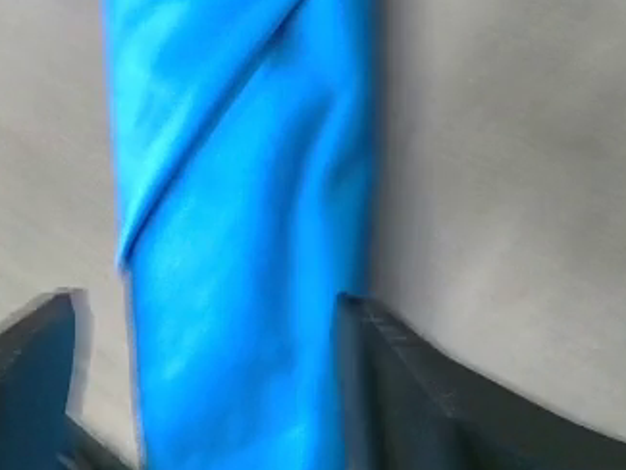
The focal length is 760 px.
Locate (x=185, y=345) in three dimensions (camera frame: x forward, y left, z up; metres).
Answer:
(0.240, 0.041, -0.035)

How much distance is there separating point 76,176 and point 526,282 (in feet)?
0.544

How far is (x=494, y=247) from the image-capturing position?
21.1 centimetres

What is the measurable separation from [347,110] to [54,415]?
0.110 meters

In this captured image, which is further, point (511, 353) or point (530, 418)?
point (511, 353)

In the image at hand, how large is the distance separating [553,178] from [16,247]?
0.215m

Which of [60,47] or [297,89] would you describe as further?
[60,47]

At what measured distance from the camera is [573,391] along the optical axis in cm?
21.1

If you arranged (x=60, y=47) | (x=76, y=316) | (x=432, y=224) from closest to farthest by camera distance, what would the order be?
1. (x=76, y=316)
2. (x=432, y=224)
3. (x=60, y=47)

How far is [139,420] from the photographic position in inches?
10.01

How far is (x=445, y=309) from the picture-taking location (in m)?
0.222

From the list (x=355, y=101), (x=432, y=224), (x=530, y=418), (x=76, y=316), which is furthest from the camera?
(x=432, y=224)

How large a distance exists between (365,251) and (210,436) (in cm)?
8.0

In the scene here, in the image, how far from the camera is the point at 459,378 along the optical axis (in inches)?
4.02

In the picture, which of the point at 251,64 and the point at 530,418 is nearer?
the point at 530,418

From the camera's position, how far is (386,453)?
11.9 cm

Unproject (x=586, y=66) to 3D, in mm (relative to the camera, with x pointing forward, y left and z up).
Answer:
(189, -65, 41)

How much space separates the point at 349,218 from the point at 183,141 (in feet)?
0.172

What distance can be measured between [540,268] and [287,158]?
0.073 m

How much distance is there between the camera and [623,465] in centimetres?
7.0

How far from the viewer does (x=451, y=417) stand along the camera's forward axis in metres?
0.089

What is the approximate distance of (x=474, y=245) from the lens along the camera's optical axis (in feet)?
0.699

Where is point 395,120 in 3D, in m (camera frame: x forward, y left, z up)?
(0.214, -0.023, 0.032)
